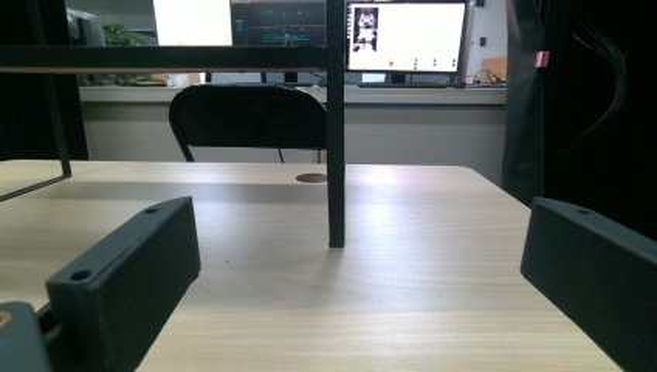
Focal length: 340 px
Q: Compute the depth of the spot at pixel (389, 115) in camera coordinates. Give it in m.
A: About 1.50 metres
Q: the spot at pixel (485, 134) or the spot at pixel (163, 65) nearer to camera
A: The spot at pixel (163, 65)
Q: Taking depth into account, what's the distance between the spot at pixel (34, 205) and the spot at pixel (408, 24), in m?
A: About 1.74 metres
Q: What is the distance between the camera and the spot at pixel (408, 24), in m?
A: About 1.70 metres
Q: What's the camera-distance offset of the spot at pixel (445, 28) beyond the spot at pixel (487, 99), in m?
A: About 0.23 metres
